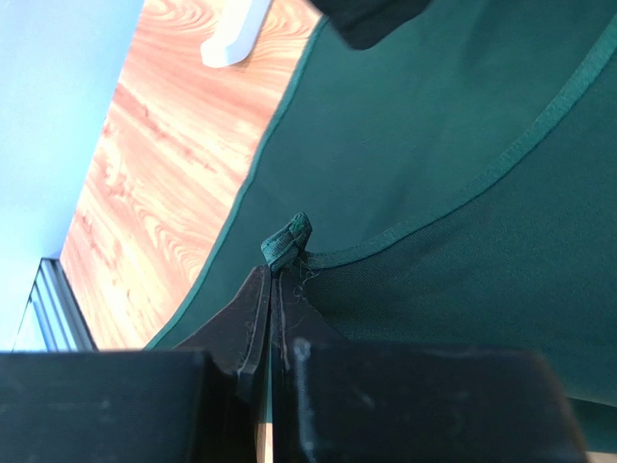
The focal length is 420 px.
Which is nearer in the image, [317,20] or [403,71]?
[403,71]

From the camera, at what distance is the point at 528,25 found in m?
0.20

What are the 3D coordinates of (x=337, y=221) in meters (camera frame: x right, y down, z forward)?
(0.017, -0.006, 0.252)

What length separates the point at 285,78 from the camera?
301 mm

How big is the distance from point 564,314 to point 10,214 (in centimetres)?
65.8

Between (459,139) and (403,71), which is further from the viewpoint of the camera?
(403,71)

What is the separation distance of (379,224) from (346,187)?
1.35 inches

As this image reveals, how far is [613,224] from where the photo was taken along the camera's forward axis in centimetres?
16.6

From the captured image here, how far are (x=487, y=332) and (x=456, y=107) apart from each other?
0.11m

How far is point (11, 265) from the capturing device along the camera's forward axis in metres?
0.60

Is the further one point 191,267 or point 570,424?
point 191,267

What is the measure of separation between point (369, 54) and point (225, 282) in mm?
187

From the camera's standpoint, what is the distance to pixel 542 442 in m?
0.03

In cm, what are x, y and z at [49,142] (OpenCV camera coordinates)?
(-35.6, -12.3, 53.6)

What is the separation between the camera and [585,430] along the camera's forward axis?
161 mm

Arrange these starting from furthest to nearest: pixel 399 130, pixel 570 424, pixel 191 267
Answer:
pixel 191 267, pixel 399 130, pixel 570 424

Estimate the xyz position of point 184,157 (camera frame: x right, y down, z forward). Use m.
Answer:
(-0.116, -0.069, 0.380)

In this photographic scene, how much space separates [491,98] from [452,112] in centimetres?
1.9

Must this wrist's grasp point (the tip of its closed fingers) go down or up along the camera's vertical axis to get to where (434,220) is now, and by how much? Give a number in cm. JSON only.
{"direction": "up", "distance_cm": 2.2}

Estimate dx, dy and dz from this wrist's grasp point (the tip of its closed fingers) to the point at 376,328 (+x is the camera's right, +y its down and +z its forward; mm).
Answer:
(48, 31, 60)

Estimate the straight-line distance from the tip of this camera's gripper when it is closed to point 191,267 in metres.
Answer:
0.22

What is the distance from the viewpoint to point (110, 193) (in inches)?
18.89

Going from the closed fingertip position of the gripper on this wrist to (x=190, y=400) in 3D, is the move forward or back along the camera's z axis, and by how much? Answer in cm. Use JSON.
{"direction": "back", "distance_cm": 11.5}

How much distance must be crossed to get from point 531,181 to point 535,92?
40 millimetres

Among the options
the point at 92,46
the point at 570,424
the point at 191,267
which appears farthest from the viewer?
the point at 92,46

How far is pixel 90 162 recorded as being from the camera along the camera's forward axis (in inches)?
22.78

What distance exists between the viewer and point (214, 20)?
377 millimetres
